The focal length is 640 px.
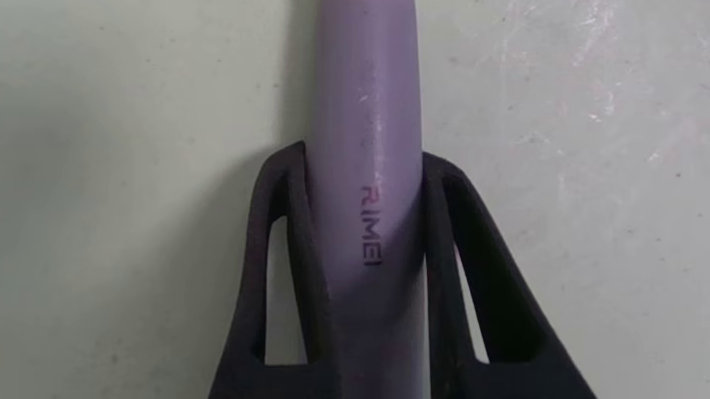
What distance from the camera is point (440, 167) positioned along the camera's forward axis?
0.119 m

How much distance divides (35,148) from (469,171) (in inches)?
3.48

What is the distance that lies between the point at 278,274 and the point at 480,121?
52 mm

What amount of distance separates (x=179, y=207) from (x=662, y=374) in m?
0.109

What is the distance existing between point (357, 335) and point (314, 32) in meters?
0.059

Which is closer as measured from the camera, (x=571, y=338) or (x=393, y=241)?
(x=393, y=241)

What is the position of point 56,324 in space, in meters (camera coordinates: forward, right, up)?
(0.129, -0.062, -0.026)

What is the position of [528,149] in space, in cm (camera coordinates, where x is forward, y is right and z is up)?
(13.2, 3.5, 1.0)

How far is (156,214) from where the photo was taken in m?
0.128

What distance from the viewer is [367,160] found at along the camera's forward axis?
11.2cm

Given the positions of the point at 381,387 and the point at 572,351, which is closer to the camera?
the point at 381,387

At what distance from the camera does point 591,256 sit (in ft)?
0.446

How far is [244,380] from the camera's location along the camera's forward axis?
81 millimetres

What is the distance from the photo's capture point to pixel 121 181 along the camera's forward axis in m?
0.126

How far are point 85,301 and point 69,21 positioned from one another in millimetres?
57

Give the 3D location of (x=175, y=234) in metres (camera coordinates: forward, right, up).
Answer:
(0.128, -0.037, -0.007)

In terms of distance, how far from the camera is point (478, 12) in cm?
12.8

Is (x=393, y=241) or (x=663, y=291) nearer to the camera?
(x=393, y=241)

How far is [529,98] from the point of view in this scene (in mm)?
131

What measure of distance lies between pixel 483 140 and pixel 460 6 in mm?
27

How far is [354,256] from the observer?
0.370ft
